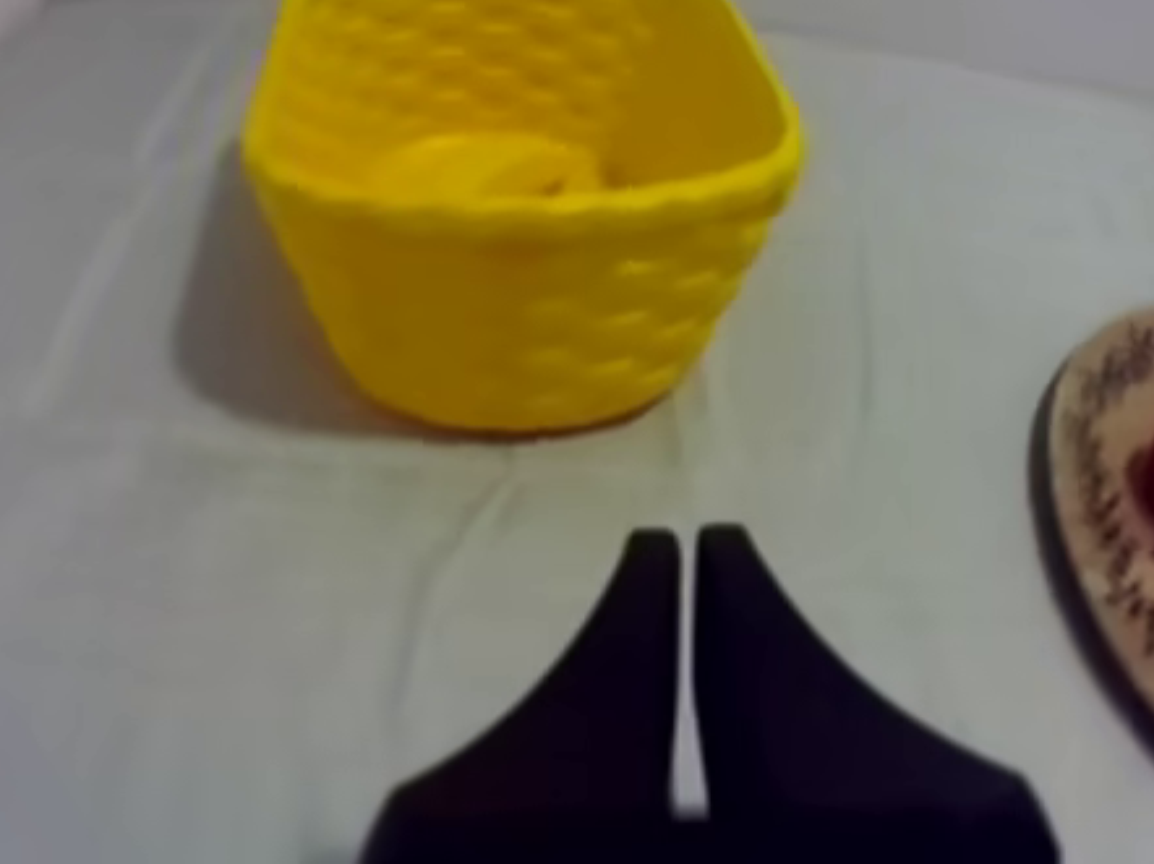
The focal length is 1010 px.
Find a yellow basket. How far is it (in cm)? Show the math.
Position in the image: (528, 275)
Endpoints: (251, 181), (797, 181)
Apparent size = 797 - 251 = 546 px
Real size: about 17.9 cm
Distance from the camera = focal length * real size / apparent size = 1010 * 17.9 / 546 = 33.1 cm
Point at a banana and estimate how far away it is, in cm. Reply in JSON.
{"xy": [489, 165], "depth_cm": 50.5}
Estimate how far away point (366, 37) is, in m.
0.449
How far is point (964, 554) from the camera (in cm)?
37.4
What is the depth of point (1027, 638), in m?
0.345
